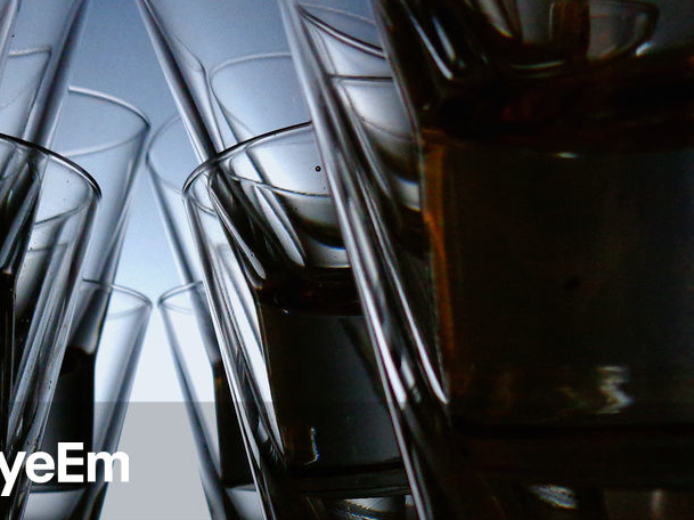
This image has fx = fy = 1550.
distance from the shot glass near <321, 463> to the glass rim near <250, 145>: 52 millimetres
the shot glass near <321, 463> range from camera: 252 millimetres
